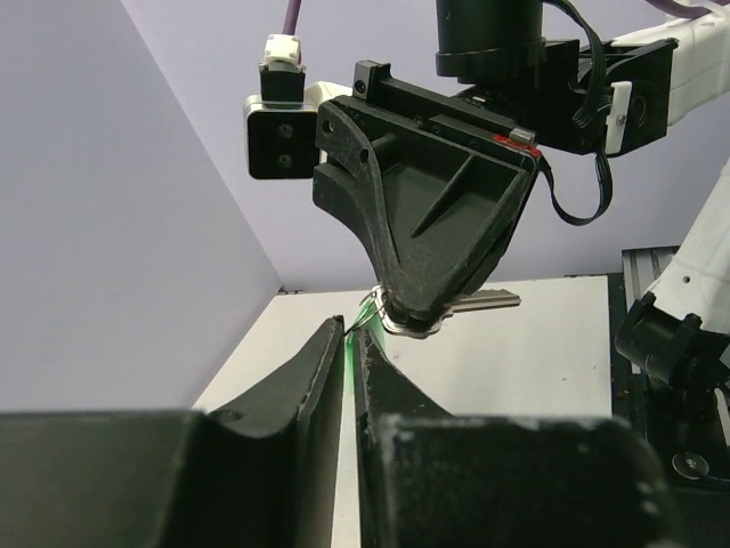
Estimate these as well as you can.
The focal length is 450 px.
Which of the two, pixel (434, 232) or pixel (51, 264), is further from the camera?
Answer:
Pixel (51, 264).
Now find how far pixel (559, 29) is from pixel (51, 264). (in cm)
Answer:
Approx. 77.2 centimetres.
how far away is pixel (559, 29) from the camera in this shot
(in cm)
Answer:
Approx. 55.7 centimetres.
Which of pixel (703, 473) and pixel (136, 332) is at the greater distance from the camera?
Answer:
Pixel (136, 332).
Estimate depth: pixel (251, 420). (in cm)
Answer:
Approx. 7.1 centimetres.
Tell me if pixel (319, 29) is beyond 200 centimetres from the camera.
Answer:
No.
